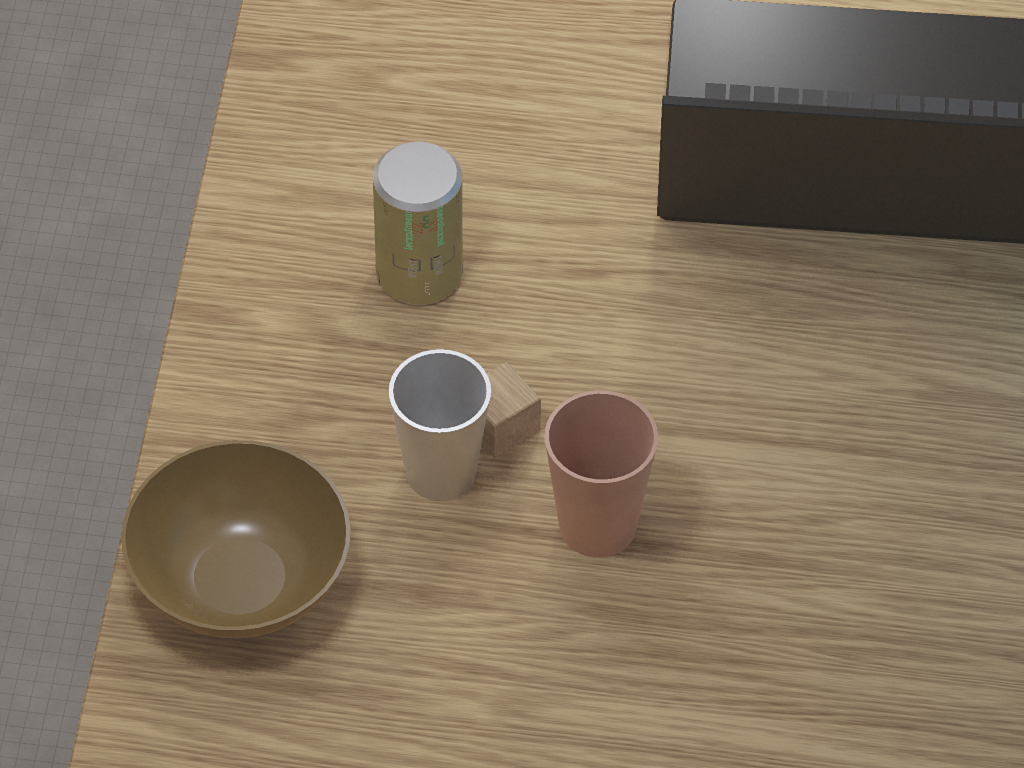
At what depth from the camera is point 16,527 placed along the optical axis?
3812 mm

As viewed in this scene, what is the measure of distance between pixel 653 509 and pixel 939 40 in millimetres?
499

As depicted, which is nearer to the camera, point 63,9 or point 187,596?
point 187,596

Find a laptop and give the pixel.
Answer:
(844, 145)

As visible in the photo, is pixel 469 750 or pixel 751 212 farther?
pixel 751 212

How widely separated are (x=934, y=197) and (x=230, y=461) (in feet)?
1.855

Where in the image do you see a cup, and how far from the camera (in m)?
(440, 421), 3.064 m

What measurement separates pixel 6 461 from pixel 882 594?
1120 mm

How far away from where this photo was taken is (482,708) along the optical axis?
2.954 m

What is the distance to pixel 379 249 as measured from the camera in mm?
3130

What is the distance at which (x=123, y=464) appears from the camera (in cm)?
385.4

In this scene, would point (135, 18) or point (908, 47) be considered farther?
point (135, 18)

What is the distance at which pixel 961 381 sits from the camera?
3.123 m

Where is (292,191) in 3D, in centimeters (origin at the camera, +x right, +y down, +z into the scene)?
(-16.9, -14.8, 322.6)

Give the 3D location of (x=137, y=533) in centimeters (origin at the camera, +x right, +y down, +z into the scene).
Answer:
(-26.7, 10.7, 298.9)

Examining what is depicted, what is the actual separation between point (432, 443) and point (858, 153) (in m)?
0.386

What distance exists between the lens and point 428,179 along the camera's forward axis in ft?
10.097

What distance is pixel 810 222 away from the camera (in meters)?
3.193

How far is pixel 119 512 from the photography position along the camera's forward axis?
3.823 meters
